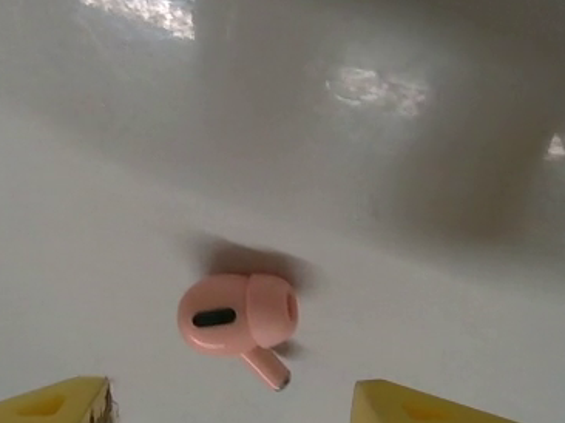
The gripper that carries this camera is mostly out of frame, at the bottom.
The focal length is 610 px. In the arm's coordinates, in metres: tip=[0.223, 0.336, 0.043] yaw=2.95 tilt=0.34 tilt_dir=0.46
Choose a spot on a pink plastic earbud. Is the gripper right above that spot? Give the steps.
Pink plastic earbud: at (232, 315)
Going straight down, the gripper lands at: (262, 312)
Offset right in the image ≈ -0.005 m
Offset up in the image ≈ -0.001 m
Image right, in the arm's axes = (cos(yaw), sin(yaw)) = (cos(2.95), sin(2.95)) = (-0.982, 0.190)
Image up, in the arm's axes = (-sin(yaw), cos(yaw)) = (-0.190, -0.982)
Move = offset right × image right + offset up × image up = -0.005 × (-0.982, 0.190) + (-0.001) × (-0.190, -0.982) = (0.005, 0.000) m
Goal = tip + move = (0.223, 0.336) + (0.005, 0.000) = (0.228, 0.336) m
Length of the move = √(0.005² + 0.000²) = 0.005 m
Lined up (within 0.02 m)? 0.005 < 0.02, so yes
